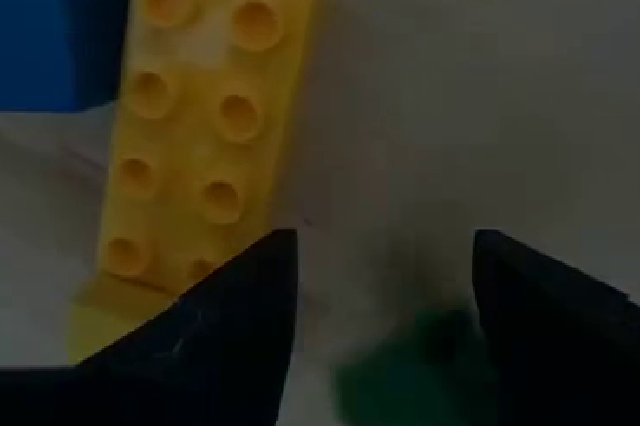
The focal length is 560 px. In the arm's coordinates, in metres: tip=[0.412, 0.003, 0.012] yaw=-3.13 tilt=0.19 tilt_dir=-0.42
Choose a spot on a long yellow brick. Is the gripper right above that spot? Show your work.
Long yellow brick: pixel (202, 134)
Where the gripper would land: (397, 216)
Gap right in the picture ≈ -0.036 m
Gap up in the picture ≈ 0.022 m
Picture right, in the arm's axes = (cos(yaw), sin(yaw)) = (cos(-3.13), sin(-3.13)) = (-1.000, -0.012)
Picture up, in the arm's axes = (-sin(yaw), cos(yaw)) = (0.012, -1.000)
Move = gap right · picture right + gap up · picture up = -0.036 · (-1.000, -0.012) + 0.022 · (0.012, -1.000) = (0.036, -0.022) m
Goal = tip + move = (0.412, 0.003) + (0.036, -0.022) = (0.448, -0.019) m
Length of the move = √(0.036² + (-0.022)²) = 0.042 m
Lined up (within 0.02 m)? 0.042 ≥ 0.02, so no
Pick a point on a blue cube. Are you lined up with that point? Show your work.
Blue cube: pixel (4, 12)
Where the gripper would land: (397, 216)
Gap right in the picture ≈ -0.065 m
Gap up in the picture ≈ 0.045 m
Picture right, in the arm's axes = (cos(yaw), sin(yaw)) = (cos(-3.13), sin(-3.13)) = (-1.000, -0.012)
Picture up, in the arm's axes = (-sin(yaw), cos(yaw)) = (0.012, -1.000)
Move = gap right · picture right + gap up · picture up = -0.065 · (-1.000, -0.012) + 0.045 · (0.012, -1.000) = (0.066, -0.044) m
Goal = tip + move = (0.412, 0.003) + (0.066, -0.044) = (0.478, -0.041) m
Length of the move = √(0.066² + (-0.044)²) = 0.079 m
Lined up (within 0.02 m)? 0.079 ≥ 0.02, so no
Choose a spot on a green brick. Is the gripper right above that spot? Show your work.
Green brick: pixel (418, 366)
Where the gripper would land: (397, 216)
Gap right in the picture ≈ 0.006 m
Gap up in the picture ≈ -0.034 m
Picture right, in the arm's axes = (cos(yaw), sin(yaw)) = (cos(-3.13), sin(-3.13)) = (-1.000, -0.012)
Picture up, in the arm's axes = (-sin(yaw), cos(yaw)) = (0.012, -1.000)
Move = gap right · picture right + gap up · picture up = 0.006 · (-1.000, -0.012) + (-0.034) · (0.012, -1.000) = (-0.006, 0.034) m
Goal = tip + move = (0.412, 0.003) + (-0.006, 0.034) = (0.406, 0.037) m
Length of the move = √((-0.006)² + 0.034²) = 0.035 m
Lined up (within 0.02 m)? 0.035 ≥ 0.02, so no
